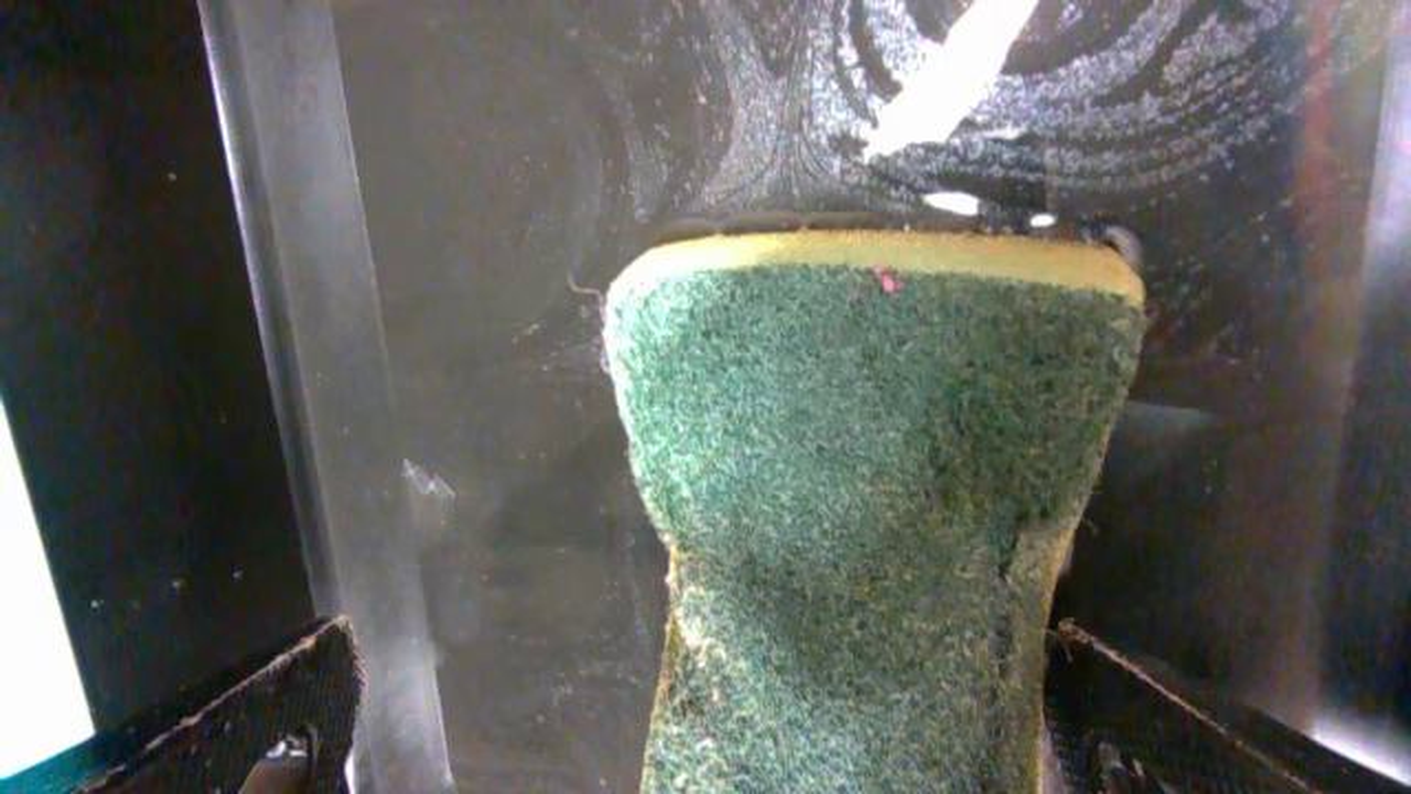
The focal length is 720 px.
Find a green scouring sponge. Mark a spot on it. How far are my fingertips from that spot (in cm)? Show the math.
Where the fingertips would meet: at (697, 656), depth ≈ 9.5 cm
Green scouring sponge: at (874, 376), depth ≈ 7.4 cm
Forward = object depth - fingertip depth = 7.4 - 9.5 = -2.1 cm
Right of the fingertips ≈ 1.8 cm
Down from the fingertips ≈ -3.7 cm
Distance = sqrt(forward^2 + right^2 + down^2) = sqrt((-2.1)^2 + 1.8^2 + (-3.7)^2) = 4.6 cm
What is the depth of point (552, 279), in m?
0.11
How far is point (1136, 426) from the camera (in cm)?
9.3
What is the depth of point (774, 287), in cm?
7.4
